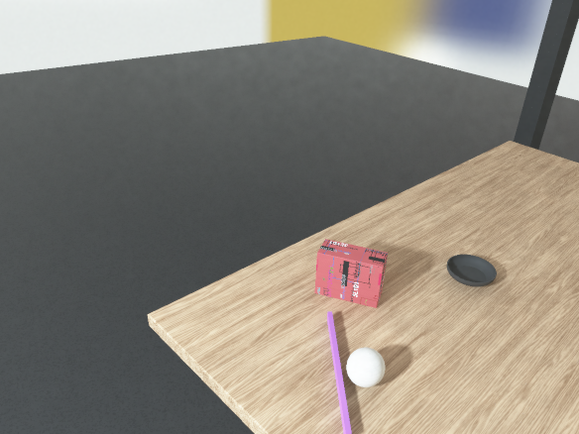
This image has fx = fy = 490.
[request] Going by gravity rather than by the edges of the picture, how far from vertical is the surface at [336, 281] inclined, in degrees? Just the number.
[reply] 0
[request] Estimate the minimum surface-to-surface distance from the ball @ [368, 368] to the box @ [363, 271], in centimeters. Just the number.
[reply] 14.6
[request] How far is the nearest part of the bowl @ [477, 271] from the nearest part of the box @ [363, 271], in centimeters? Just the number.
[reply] 14.8
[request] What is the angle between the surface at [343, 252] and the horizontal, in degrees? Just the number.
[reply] 1
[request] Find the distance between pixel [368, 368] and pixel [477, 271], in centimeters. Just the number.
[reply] 41.4
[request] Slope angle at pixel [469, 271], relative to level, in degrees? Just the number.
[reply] 1
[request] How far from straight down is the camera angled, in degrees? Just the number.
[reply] 60
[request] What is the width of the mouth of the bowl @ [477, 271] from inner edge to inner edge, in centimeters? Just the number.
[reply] 9.5
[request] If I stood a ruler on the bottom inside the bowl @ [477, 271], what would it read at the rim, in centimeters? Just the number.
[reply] 1.9
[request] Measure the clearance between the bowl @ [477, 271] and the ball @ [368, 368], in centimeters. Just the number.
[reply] 29.0
